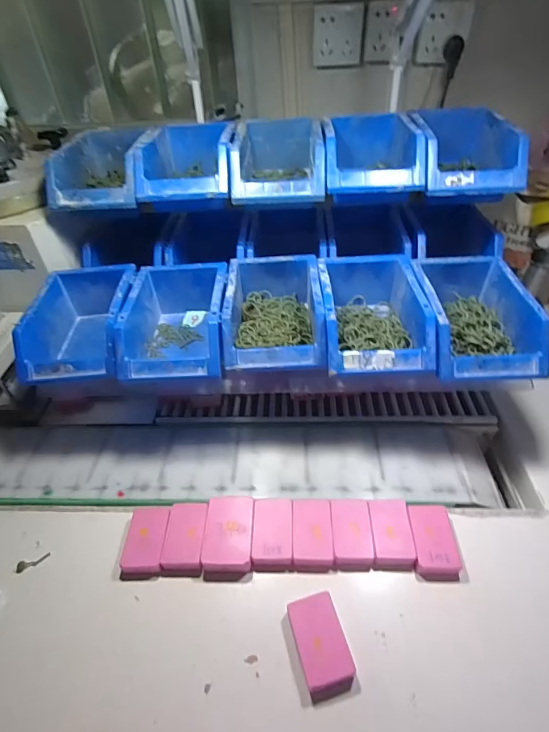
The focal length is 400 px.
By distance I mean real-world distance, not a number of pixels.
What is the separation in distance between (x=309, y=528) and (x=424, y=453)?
0.18 m

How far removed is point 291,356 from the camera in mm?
471

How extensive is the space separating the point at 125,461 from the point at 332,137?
50.7 centimetres

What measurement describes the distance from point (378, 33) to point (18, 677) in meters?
1.04

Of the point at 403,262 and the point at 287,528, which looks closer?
the point at 287,528

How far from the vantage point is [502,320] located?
0.50 meters

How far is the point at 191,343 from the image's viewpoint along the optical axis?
1.802 ft

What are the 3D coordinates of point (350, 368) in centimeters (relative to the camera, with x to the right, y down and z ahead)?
(8.7, 0.3, 45.6)

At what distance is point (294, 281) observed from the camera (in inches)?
22.52

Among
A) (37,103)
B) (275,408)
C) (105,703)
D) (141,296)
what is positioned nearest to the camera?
(105,703)

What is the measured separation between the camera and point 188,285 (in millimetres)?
569

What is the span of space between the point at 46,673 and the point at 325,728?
0.26 meters

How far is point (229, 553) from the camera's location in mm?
428

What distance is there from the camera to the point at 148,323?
546 mm

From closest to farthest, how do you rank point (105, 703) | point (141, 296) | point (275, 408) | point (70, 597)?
1. point (105, 703)
2. point (70, 597)
3. point (141, 296)
4. point (275, 408)

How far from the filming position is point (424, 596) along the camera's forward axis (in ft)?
1.33

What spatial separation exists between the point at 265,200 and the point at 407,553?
0.46 m

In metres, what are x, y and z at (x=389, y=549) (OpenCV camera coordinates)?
(0.123, 0.197, 0.427)

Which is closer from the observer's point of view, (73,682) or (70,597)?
(73,682)

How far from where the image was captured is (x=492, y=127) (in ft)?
1.82

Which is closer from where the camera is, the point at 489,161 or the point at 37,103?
the point at 489,161

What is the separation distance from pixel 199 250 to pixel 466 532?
615 mm

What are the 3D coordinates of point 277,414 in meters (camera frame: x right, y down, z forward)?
(0.004, 0.072, 0.595)
